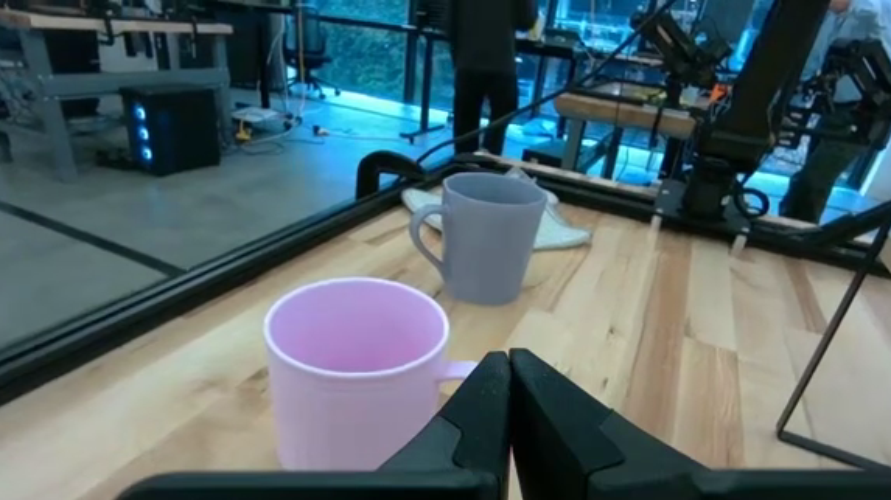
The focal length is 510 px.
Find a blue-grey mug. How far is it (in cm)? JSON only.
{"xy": [485, 233], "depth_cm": 40.7}
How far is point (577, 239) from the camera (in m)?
0.59
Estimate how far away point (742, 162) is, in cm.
62.5
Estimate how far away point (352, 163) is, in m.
3.54
